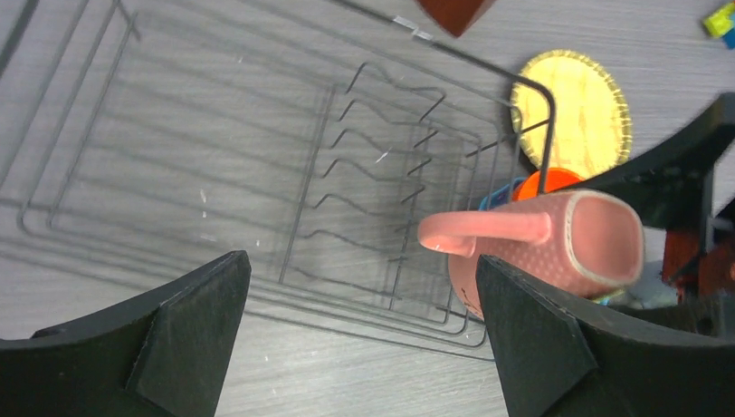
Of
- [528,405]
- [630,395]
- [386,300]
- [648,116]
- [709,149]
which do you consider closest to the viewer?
[630,395]

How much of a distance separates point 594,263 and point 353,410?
27.8 cm

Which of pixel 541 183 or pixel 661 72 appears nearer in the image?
pixel 541 183

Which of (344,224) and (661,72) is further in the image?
(661,72)

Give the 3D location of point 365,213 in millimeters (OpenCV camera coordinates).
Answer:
(-2, 5, 409)

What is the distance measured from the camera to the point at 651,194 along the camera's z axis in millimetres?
223

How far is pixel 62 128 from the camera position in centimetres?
34.3

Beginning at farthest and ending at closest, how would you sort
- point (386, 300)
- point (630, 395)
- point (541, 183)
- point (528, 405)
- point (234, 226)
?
point (386, 300), point (234, 226), point (541, 183), point (528, 405), point (630, 395)

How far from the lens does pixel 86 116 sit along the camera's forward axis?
1.149ft

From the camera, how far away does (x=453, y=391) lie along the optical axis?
1.335ft

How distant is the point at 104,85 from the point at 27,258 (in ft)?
0.537

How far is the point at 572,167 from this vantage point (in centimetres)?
47.7

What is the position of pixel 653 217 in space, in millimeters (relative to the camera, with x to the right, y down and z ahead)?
(175, 5, 236)

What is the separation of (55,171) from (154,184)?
7.9cm

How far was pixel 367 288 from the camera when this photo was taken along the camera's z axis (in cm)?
39.9

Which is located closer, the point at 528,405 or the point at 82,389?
the point at 82,389

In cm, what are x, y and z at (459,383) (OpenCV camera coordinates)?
(9.7, 18.5, 41.0)

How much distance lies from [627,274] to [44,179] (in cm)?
43.9

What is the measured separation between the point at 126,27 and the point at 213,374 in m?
0.386

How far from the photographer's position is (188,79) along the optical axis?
1.248ft

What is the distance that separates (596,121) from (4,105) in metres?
0.631

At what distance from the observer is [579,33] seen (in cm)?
53.3

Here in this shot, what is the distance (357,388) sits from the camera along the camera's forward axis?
1.246ft
